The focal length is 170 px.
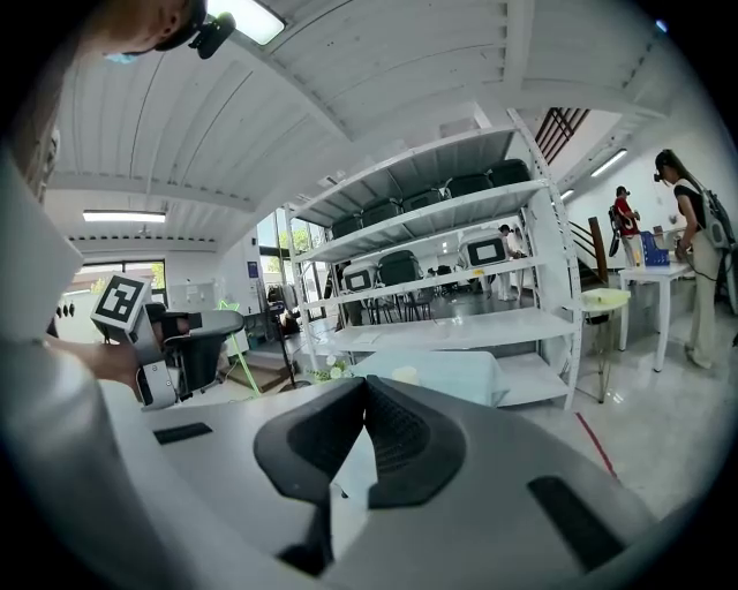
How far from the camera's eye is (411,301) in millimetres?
2634

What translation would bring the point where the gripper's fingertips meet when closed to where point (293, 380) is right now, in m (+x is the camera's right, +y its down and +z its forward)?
(-0.950, 1.092, 1.858)

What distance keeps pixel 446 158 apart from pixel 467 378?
56.69 inches

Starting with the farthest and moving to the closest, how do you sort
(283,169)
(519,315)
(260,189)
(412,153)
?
(260,189), (283,169), (519,315), (412,153)

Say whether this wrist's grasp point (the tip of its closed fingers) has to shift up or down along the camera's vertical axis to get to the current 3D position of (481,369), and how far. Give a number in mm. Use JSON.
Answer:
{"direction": "down", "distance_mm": 258}

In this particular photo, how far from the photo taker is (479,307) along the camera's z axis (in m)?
3.306

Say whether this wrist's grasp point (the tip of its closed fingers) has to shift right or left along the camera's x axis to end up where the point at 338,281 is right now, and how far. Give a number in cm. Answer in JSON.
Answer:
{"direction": "left", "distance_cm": 36.5}

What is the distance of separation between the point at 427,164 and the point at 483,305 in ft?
10.595

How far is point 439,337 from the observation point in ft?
3.540

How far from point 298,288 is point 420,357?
1.191m

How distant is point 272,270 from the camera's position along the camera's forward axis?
5.248 metres

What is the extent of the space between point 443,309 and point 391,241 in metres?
2.869

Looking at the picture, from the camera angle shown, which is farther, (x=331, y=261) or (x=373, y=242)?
(x=331, y=261)

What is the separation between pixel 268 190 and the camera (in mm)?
2420

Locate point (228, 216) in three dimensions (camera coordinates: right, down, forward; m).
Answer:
(-2.809, -1.502, 2.779)

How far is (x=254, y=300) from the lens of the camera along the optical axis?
4.364 metres

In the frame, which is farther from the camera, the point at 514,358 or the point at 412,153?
the point at 514,358

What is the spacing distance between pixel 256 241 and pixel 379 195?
4846 mm

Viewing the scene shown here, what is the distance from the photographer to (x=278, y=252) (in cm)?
552.0

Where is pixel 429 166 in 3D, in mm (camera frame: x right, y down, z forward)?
(477, -982, 1161)

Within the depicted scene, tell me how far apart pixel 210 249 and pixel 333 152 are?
3.933m

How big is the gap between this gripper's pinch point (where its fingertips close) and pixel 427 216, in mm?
1092

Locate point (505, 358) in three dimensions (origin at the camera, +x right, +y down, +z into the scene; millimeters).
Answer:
(1253, 626, 1297)

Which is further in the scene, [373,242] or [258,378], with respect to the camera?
[258,378]

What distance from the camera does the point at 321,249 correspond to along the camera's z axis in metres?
1.367

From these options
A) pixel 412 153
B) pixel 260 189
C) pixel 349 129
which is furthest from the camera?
pixel 260 189

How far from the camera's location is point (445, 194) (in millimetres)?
1061
